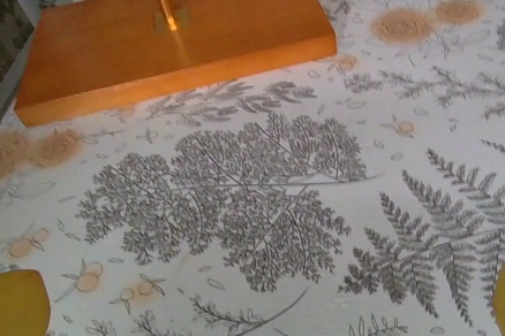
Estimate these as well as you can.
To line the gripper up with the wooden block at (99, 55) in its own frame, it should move 11.4 cm left and 2.0 cm down.
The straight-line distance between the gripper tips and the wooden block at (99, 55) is 25.7 cm.
